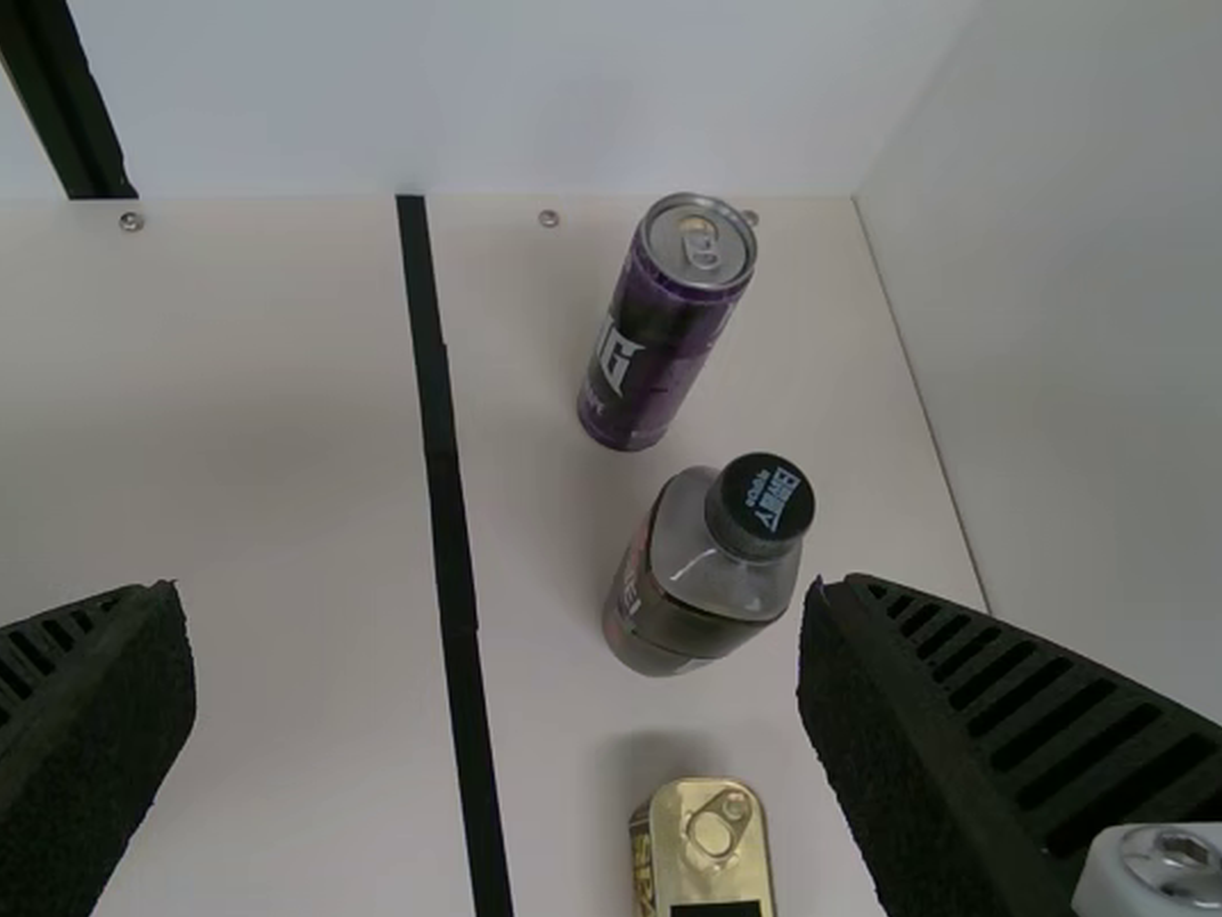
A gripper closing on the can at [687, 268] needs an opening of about 5.3 cm.
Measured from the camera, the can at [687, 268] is 39.8 cm away.
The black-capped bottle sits 36.5 cm from the camera.
